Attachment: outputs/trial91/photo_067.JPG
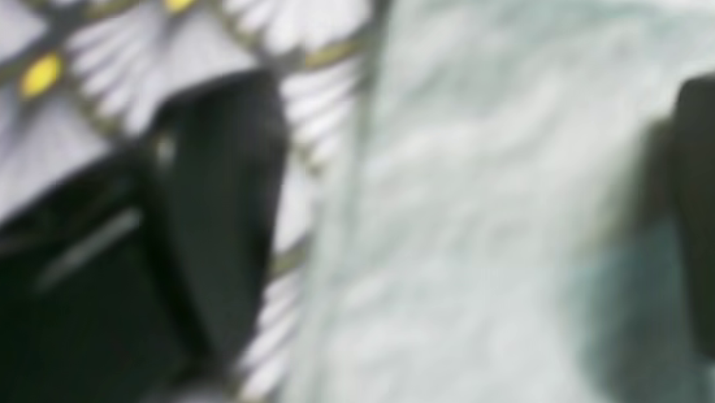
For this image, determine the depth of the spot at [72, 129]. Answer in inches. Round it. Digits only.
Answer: 5
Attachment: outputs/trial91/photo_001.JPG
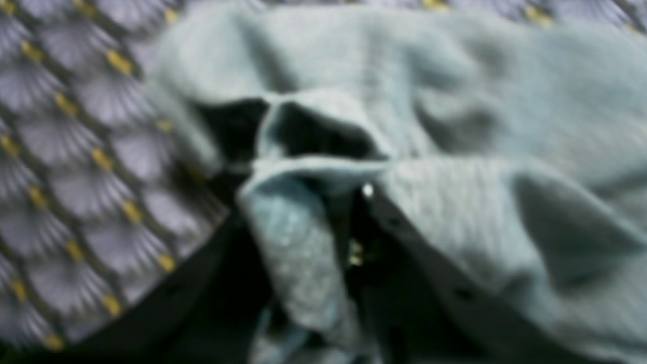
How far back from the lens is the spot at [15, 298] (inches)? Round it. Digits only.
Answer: 5
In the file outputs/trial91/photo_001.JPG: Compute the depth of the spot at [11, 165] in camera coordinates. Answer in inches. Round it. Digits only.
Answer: 5
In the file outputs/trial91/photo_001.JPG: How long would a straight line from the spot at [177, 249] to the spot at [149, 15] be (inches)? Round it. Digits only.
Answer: 4
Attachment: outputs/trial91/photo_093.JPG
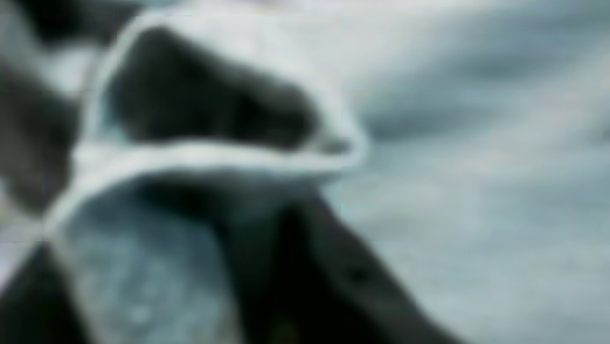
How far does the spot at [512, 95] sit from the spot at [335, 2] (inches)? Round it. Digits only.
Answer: 2
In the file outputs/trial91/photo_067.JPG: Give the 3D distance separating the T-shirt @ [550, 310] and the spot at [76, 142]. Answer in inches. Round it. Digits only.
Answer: 3
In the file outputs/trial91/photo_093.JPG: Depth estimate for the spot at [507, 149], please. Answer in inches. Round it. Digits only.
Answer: 6
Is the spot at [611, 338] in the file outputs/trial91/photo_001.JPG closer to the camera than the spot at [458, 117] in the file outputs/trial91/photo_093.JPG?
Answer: Yes.
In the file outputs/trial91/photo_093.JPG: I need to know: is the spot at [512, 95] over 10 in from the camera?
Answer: No.
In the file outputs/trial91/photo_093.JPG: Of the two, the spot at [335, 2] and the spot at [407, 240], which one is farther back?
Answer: spot at [335, 2]
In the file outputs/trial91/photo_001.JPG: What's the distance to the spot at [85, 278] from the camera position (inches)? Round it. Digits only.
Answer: 5
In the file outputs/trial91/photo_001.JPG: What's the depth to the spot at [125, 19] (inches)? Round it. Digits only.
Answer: 5
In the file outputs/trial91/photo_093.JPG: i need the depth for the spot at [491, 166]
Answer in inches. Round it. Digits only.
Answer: 6
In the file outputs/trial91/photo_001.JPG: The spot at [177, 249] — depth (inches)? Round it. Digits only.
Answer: 5
